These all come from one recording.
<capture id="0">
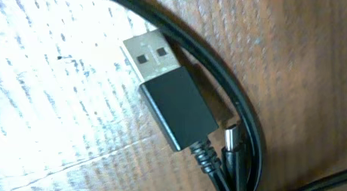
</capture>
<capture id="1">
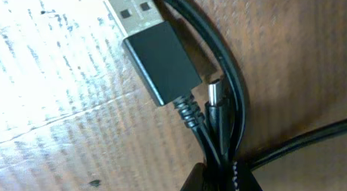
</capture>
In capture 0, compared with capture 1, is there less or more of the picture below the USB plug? Less
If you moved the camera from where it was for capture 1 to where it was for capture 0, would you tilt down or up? Up
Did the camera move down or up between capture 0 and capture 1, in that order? Down
